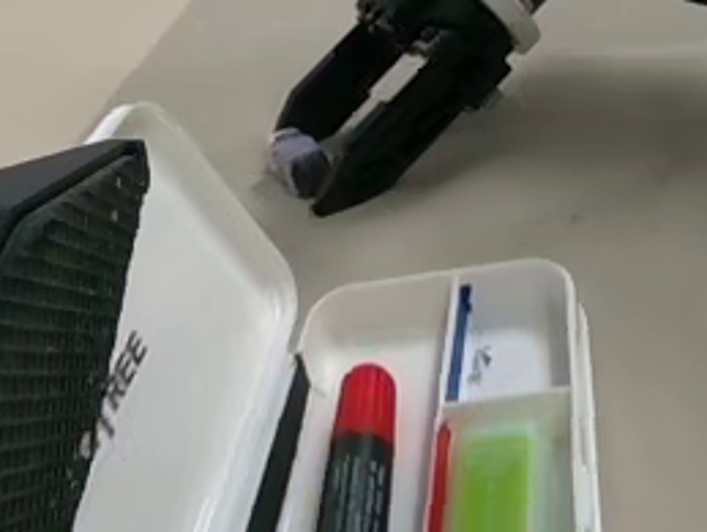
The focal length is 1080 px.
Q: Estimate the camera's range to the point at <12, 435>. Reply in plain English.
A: Its depth is about 7.6 cm.
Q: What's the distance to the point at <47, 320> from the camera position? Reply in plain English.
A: 8.1 cm, roughly.
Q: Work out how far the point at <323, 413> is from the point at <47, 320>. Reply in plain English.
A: I get 24.0 cm.
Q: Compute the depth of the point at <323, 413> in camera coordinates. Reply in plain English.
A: The depth is 31.8 cm.
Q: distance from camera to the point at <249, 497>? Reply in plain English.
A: Looks like 28.2 cm.
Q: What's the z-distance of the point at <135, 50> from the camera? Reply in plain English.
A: 62.2 cm.
